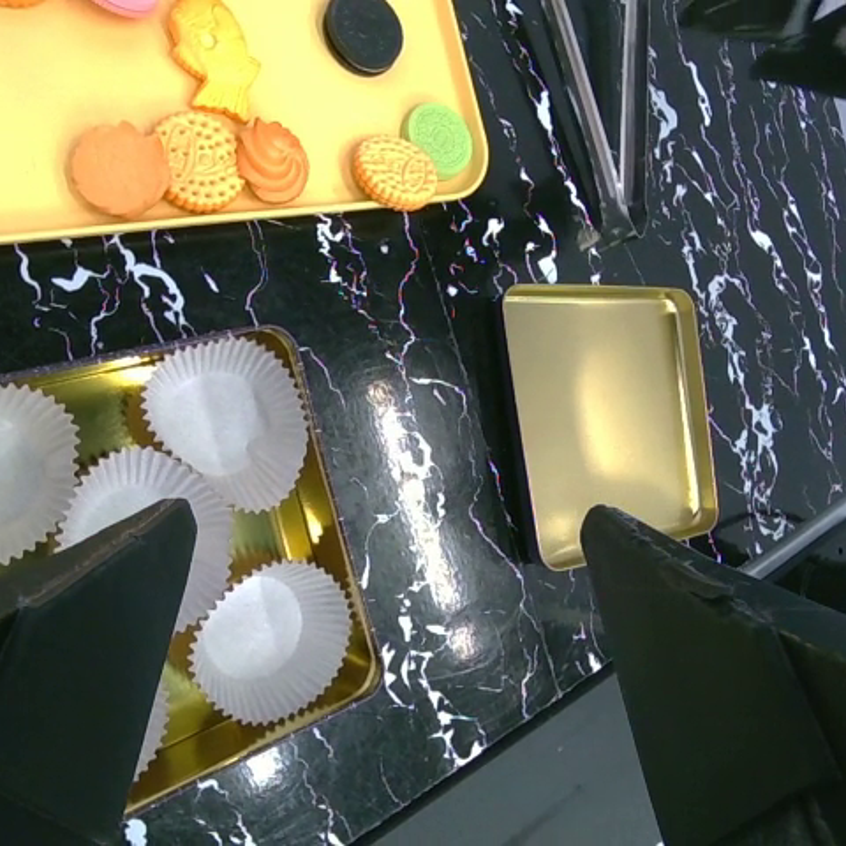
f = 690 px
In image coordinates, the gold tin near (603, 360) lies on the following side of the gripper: right.
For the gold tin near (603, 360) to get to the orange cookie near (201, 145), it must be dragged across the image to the left.
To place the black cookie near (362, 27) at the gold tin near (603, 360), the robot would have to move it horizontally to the right in the image.
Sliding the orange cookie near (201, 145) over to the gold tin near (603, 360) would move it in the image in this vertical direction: down.
